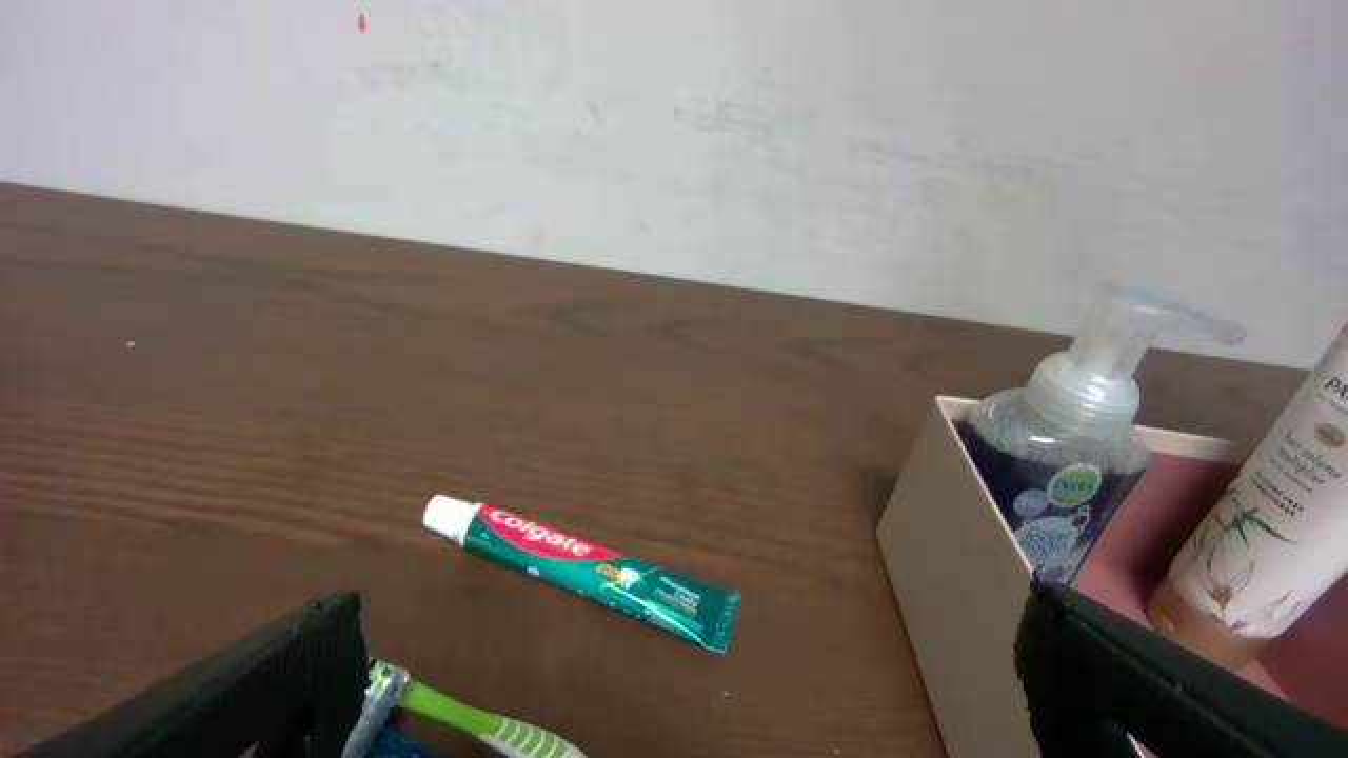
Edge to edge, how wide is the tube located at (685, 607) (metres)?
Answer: About 0.023 m, judging by the image.
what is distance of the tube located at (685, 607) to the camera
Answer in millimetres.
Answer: 297 mm, roughly.
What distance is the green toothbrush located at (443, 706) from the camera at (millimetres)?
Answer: Somewhere near 243 mm.
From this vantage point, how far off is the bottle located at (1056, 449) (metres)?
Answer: The camera is 0.284 m from the bottle located at (1056, 449).
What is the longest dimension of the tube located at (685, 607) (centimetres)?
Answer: 14.6 cm end to end.
